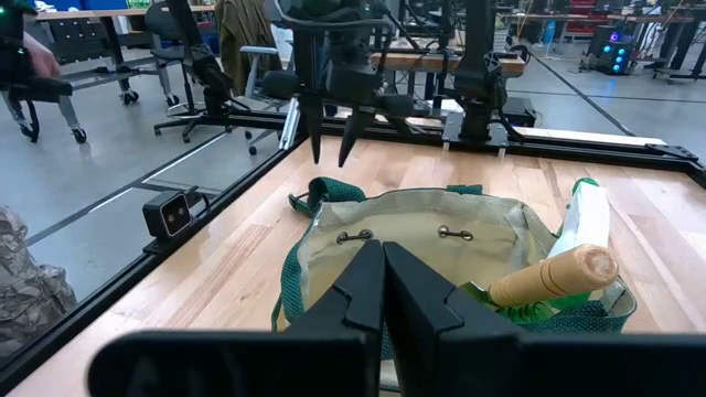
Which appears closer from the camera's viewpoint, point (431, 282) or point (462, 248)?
point (431, 282)

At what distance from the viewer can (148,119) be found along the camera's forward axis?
3479mm

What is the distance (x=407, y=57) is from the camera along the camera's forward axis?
1824 millimetres

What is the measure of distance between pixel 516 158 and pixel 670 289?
35.0cm

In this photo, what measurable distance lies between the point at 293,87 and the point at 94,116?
404.5cm

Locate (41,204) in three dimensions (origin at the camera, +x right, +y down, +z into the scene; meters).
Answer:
(-1.815, 0.044, 2.077)

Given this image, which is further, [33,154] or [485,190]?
[33,154]

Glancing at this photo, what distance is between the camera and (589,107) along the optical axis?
3.682 meters

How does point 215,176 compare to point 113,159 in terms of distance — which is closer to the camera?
point 215,176

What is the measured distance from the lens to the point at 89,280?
1517 mm

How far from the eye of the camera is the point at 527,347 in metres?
0.036

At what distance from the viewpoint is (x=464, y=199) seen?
245 mm

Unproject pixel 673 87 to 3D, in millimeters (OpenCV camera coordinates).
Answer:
(4047, -1375, 4465)

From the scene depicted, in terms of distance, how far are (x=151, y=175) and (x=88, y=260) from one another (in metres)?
0.898

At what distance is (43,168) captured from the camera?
2498 millimetres

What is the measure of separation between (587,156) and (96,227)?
216.1 centimetres

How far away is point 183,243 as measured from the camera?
440mm
